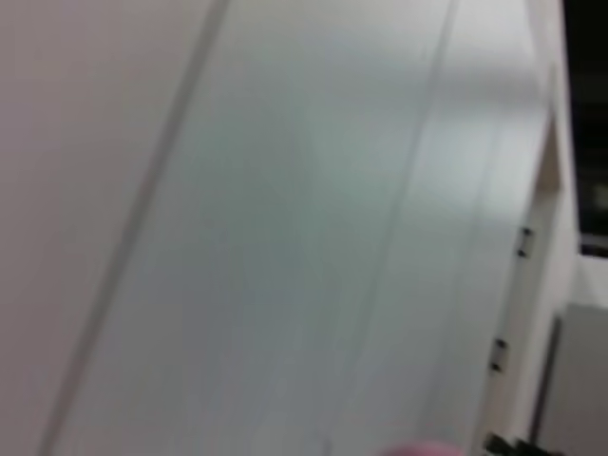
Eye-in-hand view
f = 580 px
- Can you tell how far the surface at <111, 49> is from the camera (inches)?
- 8.1 in
- Give me the range from the camera to the surface at <204, 19>. Use inches.
- 9.5 in
- how far away is the surface at <69, 70> from the camera in this shot
Use inches.
- 7.6 in
- how far is it the surface at <69, 70> to the surface at <229, 36>
Use inches.
- 3.2 in
